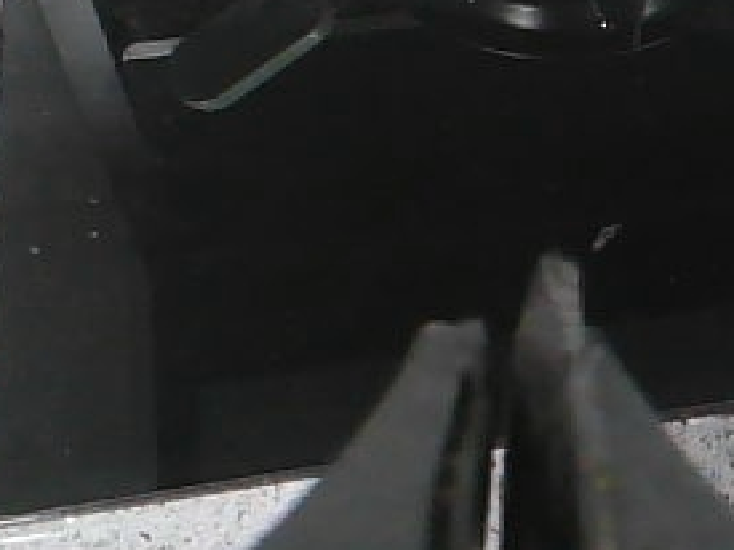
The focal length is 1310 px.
Q: how far away is pixel (399, 345) from the camera in this shot
Answer in cm. Digits only.
A: 30.9
Q: camera to pixel (612, 260) distance pls
Answer in cm. Digits only.
A: 31.4
Q: What's the as-the-crow-flies distance from pixel (708, 182) to pixel (612, 260)? Answer in cm. Digits only.
A: 3.4
Q: Tell me the distance from the camera to pixel (615, 308). Answer in cm. Digits only.
A: 30.9
Q: Pixel (708, 182) is how far from the camera? Answer in cm. Digits only.
A: 32.3
Q: How far back from the lens is pixel (697, 308)? Answer in cm. Digits only.
A: 30.7
